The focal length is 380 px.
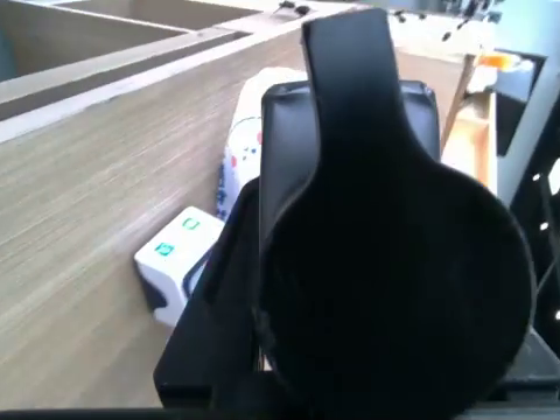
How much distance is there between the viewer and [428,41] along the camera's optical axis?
0.85 metres

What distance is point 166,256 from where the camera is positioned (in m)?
0.37

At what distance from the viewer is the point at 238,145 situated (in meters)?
0.45

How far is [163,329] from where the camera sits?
47.0 centimetres

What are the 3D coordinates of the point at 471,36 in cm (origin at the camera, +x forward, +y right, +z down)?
(88.6, 46.0, -41.5)

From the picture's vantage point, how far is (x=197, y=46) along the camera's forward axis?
47.2 centimetres

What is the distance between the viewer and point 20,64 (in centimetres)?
85.0

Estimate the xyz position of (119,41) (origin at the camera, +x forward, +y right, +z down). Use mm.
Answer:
(699, -290, -306)

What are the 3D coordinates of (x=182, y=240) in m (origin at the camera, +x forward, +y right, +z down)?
(0.384, -0.096, 0.031)

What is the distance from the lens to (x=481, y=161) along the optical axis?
1.22 meters

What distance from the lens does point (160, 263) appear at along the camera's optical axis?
1.196ft

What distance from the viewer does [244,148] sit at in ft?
1.47
